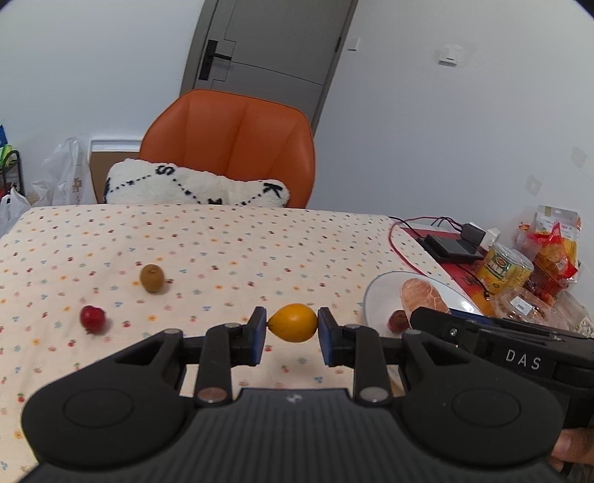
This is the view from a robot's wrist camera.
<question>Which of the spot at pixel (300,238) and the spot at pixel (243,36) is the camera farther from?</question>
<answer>the spot at pixel (243,36)</answer>
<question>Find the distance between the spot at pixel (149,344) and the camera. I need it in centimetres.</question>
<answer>around 8.3 cm</answer>
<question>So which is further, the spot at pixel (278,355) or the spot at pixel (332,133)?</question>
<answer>the spot at pixel (332,133)</answer>
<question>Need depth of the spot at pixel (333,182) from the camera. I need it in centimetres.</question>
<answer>around 154.2 cm</answer>
